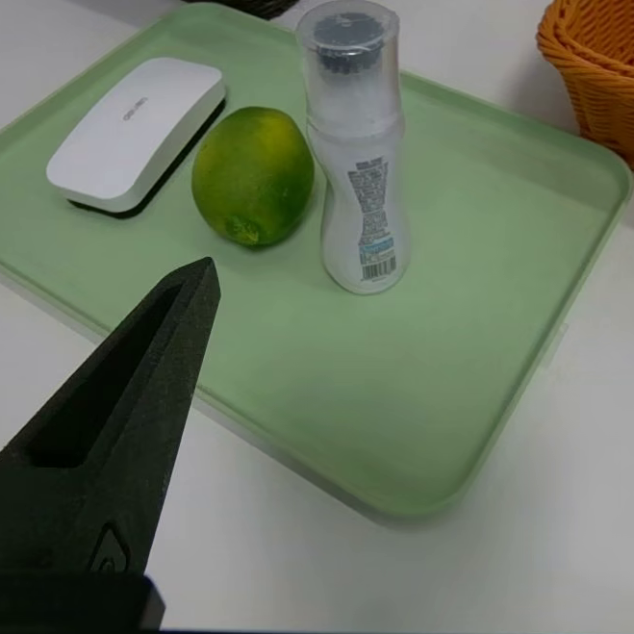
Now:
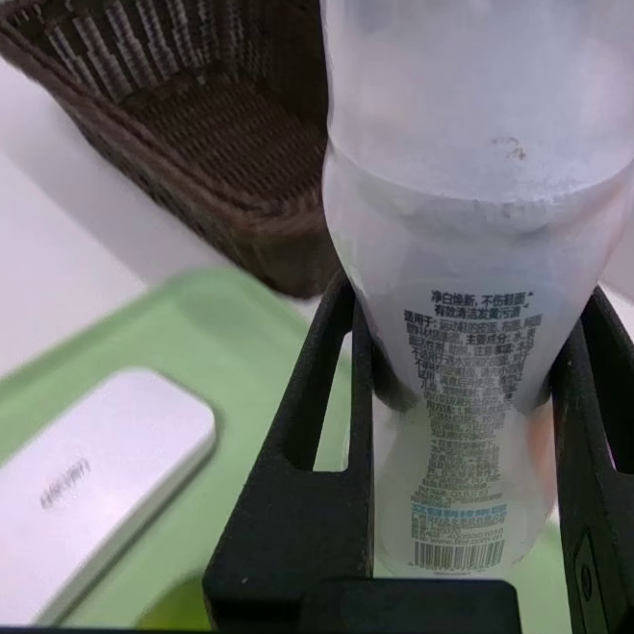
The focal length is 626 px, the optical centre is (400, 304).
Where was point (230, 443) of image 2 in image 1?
[236, 100]
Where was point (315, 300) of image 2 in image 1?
[274, 14]
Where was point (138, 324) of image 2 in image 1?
[148, 51]
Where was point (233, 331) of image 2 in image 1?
[219, 44]
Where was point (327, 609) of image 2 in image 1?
on the gripper
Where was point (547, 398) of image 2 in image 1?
on the gripper
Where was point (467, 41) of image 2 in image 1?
out of view
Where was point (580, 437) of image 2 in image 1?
on the gripper
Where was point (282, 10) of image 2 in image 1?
out of view
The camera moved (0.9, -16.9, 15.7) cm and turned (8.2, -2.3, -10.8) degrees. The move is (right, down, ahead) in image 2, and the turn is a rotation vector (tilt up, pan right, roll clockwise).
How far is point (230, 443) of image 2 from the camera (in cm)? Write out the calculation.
Match in image 1: (236, 100)
Lens distortion: small
Without the rotation = (236, 100) rotated by (-8.2, 2.3, 10.8) degrees = (299, 173)
Parallax in y = 173 − 443 = -270 px
Pixels from centre = 173 − 304 = -131 px
Depth = (focal length × move down − pixels from centre × move ahead) ÷ parallax = (626 × (-16.9) − (-131) × 15.7) ÷ (-270) = (-10579.4 − (-2056.7)) ÷ (-270) = -8522.7 ÷ (-270) = 31.6 cm
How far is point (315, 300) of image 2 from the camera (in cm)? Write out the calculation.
Match in image 1: (274, 14)
Lens distortion: small
Without the rotation = (274, 14) rotated by (-8.2, 2.3, 10.8) degrees = (351, 103)
Parallax in y = 103 − 300 = -197 px
Pixels from centre = 103 − 304 = -201 px
Depth = (focal length × move down − pixels from centre × move ahead) ÷ parallax = (626 × (-16.9) − (-201) × 15.7) ÷ (-197) = (-10579.4 − (-3155.7)) ÷ (-197) = -7423.7 ÷ (-197) = 37.7 cm
